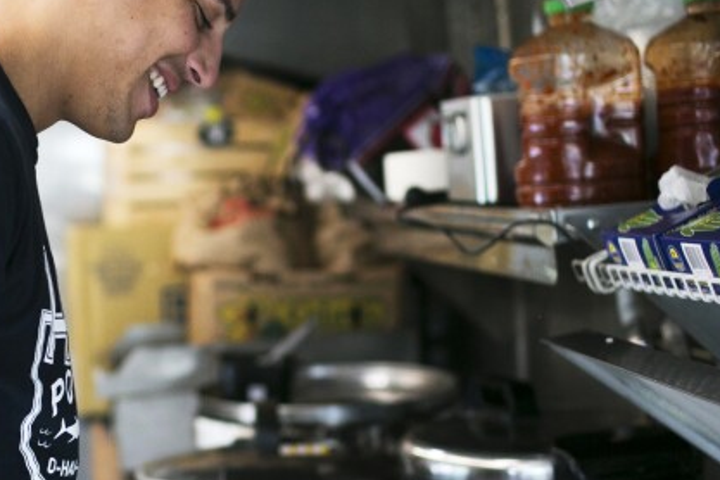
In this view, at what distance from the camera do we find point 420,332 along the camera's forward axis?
14.2 ft

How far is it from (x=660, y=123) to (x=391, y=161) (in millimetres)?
996

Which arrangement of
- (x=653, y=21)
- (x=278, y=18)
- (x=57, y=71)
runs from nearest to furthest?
(x=57, y=71), (x=653, y=21), (x=278, y=18)

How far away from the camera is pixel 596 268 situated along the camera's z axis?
6.59 ft

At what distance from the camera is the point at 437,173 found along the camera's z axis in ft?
9.95

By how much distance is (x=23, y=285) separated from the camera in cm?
129

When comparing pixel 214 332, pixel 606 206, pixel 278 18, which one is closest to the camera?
pixel 606 206

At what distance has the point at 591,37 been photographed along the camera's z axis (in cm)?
237

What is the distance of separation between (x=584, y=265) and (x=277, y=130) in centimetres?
266

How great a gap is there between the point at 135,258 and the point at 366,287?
807 millimetres

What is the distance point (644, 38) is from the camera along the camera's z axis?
2647 millimetres

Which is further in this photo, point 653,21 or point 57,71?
point 653,21

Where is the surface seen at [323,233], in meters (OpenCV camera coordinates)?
(-0.12, -0.02, 4.26)

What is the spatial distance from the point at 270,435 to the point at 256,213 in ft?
4.27

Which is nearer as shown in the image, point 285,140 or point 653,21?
point 653,21

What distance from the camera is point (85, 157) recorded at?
16.1ft

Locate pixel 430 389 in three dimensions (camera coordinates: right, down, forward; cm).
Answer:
(18, 39, 343)

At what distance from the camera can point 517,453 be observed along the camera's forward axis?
230cm

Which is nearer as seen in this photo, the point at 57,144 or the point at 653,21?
the point at 653,21

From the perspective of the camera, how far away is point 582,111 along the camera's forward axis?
2296 mm

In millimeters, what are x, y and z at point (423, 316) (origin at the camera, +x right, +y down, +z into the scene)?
(210, 256, 4364)

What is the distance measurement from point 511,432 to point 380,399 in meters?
0.84
